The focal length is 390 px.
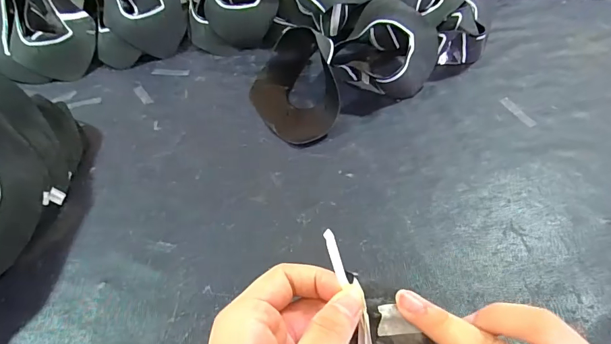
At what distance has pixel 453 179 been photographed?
0.497m

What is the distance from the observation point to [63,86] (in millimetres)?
705

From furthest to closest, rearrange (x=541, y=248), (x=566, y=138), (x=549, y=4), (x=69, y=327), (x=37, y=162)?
(x=549, y=4) → (x=566, y=138) → (x=37, y=162) → (x=541, y=248) → (x=69, y=327)

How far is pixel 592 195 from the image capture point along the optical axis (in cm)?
46.2

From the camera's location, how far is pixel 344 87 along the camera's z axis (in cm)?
66.8

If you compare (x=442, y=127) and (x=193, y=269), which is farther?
(x=442, y=127)

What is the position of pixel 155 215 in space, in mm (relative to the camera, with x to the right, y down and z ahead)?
(-183, 53, 477)

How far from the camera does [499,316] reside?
0.169 metres

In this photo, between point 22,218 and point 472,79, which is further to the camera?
point 472,79

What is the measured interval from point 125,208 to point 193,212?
3.51 inches

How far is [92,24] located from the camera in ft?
2.579

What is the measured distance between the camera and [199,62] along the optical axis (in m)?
0.758

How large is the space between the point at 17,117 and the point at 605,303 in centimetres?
68.8

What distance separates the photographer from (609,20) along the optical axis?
2.588ft

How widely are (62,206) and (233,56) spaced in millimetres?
423

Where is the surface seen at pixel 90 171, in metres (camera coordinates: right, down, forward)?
(-0.296, 0.000, 0.538)

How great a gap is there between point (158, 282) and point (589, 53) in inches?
31.44

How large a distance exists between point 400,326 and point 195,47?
0.744m

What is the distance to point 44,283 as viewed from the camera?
414 mm

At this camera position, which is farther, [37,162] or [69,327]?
[37,162]

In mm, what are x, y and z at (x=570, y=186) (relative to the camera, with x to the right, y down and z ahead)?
(322, 18, 476)

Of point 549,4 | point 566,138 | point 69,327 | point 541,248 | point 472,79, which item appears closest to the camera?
point 69,327

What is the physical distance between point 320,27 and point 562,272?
599 millimetres
